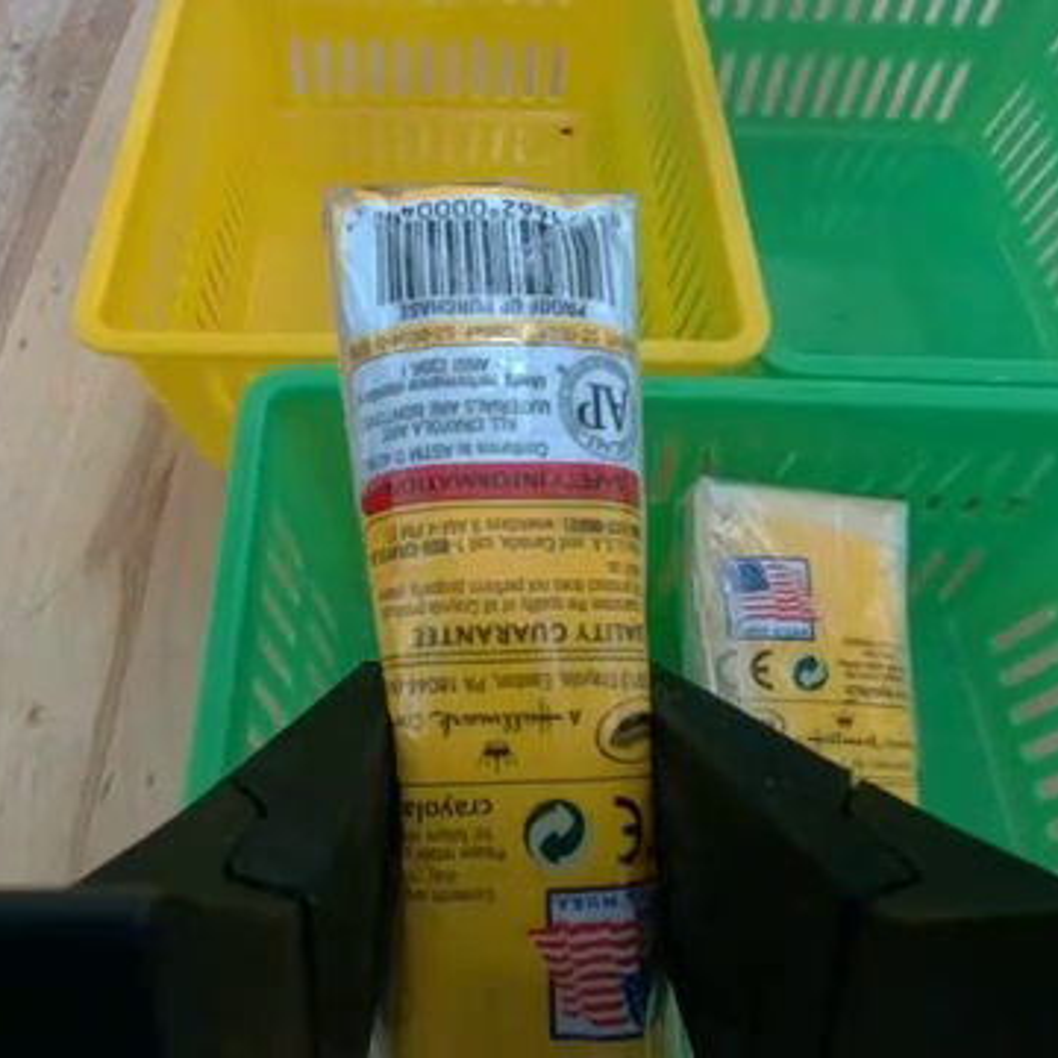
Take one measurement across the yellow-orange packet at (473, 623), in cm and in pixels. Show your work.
Actual span ≈ 2.5 cm
Edges: (380, 627), (641, 618)
Span in the image = √((641 - 380)² + (627 - 618)²) = 261 px
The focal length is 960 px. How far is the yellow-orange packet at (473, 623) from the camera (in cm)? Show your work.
Depth = focal length · actual span / span in the image = 960 · 2.5 / 261 = 9.2 cm
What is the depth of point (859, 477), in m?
0.160
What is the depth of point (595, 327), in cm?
8.9
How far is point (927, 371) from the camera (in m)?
0.150
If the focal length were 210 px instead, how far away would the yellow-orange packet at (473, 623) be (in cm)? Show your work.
Depth = focal length · actual span / span in the image = 210 · 2.5 / 261 = 2.0 cm
